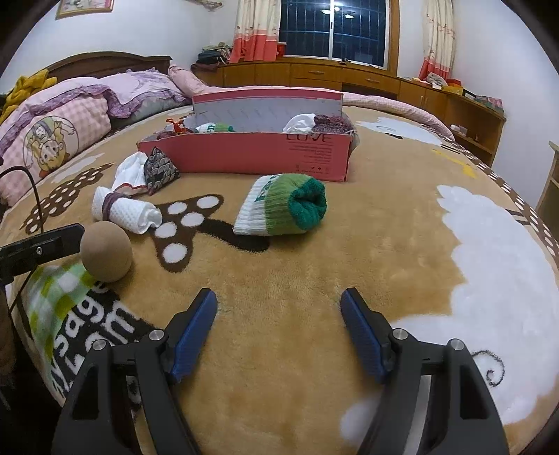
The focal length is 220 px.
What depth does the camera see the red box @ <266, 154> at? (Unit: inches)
Approx. 8.4 in
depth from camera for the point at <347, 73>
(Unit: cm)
Approx. 163.8 cm
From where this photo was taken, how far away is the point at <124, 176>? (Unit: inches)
Approx. 7.9 in
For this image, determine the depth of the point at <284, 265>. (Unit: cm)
Approx. 13.3 cm
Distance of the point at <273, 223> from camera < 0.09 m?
Nope
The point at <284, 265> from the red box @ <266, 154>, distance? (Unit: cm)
Approx. 13.1 cm
